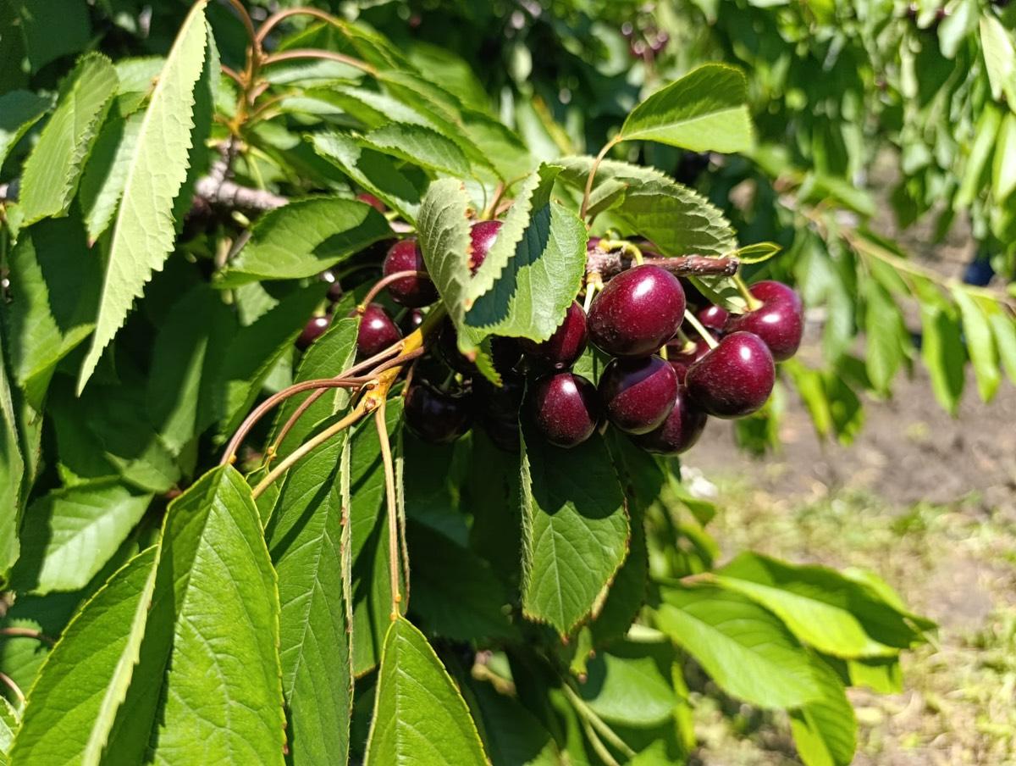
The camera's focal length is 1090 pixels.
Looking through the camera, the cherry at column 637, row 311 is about 25.0 centimetres away.
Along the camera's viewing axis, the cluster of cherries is 25.9 centimetres out.
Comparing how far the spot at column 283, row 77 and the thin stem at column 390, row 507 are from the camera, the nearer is the thin stem at column 390, row 507.
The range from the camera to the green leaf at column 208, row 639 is 23.2 centimetres.
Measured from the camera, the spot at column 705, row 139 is 29.5 centimetres away.
